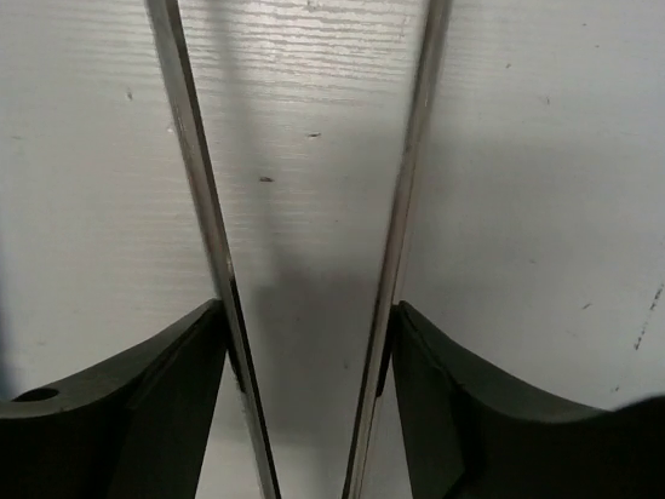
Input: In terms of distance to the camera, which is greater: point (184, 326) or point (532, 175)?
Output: point (532, 175)
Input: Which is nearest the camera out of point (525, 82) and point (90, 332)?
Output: point (525, 82)
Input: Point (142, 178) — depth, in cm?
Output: 16.2
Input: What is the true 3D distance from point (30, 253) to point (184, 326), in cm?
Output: 9.3
